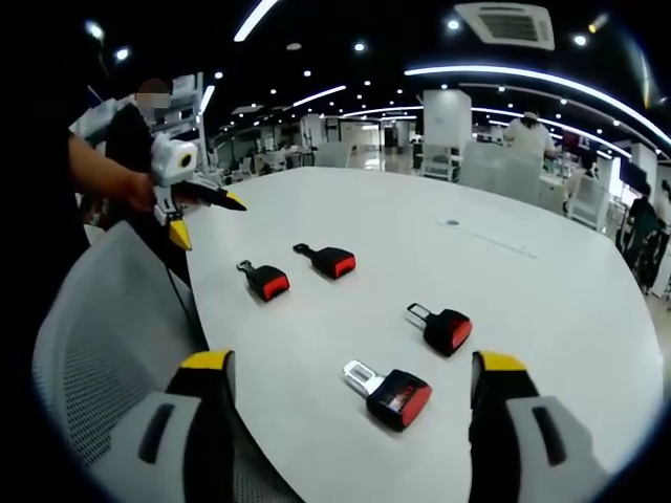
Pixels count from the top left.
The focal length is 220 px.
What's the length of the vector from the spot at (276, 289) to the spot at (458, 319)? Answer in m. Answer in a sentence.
Measured in 3D, the distance from the spot at (276, 289) to the spot at (458, 319) is 0.256 meters.

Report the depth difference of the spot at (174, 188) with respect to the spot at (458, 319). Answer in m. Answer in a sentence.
The distance from the camera to the spot at (174, 188) exceeds that to the spot at (458, 319) by 0.056 meters.

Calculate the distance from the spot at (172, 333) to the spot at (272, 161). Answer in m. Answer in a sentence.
As the crow flies, the spot at (172, 333) to the spot at (272, 161) is 5.594 meters.

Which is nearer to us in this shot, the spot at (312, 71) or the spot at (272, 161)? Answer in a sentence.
Comparing how far the spot at (312, 71) and the spot at (272, 161) are from the camera, the nearer is the spot at (312, 71).

